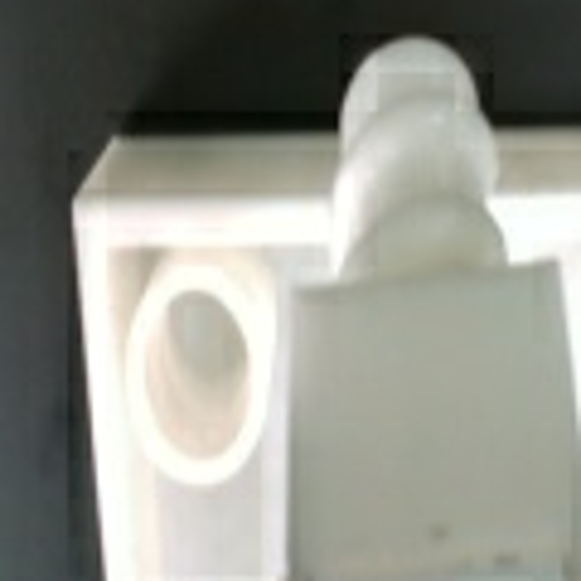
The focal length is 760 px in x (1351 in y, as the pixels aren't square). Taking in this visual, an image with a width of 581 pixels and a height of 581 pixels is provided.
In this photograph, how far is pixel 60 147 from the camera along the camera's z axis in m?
0.207

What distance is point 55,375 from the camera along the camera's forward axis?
0.222 m

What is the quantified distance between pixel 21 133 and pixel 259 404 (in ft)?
0.242

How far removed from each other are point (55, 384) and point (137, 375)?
4.3 cm

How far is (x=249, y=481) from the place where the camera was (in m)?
0.222

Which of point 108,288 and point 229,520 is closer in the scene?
point 108,288

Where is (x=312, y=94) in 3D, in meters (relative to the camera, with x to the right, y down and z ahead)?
(0.006, -0.029, 0.198)

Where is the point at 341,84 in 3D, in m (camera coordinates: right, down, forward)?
(0.013, -0.030, 0.196)

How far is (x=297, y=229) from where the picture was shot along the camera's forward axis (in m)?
0.181

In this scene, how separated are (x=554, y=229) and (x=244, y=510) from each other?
0.100 metres

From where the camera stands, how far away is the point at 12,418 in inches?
8.90

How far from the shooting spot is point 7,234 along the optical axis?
0.702 ft

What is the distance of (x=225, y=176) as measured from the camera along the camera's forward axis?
0.190 meters

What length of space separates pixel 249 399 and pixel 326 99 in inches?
1.87

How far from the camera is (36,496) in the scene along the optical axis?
0.231 m

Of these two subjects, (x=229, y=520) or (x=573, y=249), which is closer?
(x=573, y=249)

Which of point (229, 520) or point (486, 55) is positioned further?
point (229, 520)

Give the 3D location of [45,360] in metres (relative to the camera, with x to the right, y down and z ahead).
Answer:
(-0.066, 0.011, 0.221)

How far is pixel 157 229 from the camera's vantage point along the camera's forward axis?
0.183 meters

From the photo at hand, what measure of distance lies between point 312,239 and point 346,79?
0.029m

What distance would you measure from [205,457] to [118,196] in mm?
42
